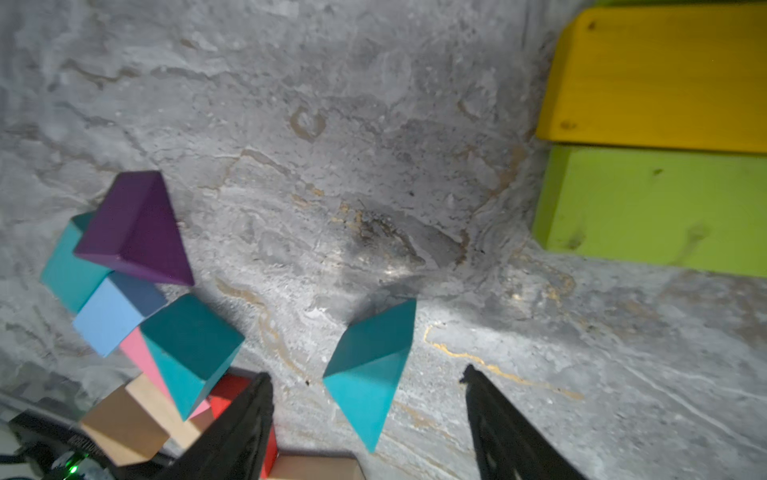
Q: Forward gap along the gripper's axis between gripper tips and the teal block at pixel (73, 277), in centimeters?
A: Roughly 5.9 cm.
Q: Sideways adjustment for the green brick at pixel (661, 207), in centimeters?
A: 8.3 cm to the right to line up with the green brick at pixel (661, 207).
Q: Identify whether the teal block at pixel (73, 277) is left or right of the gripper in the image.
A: Left, no doubt.
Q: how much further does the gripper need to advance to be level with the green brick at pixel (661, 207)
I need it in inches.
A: Around 0.4 in forward.
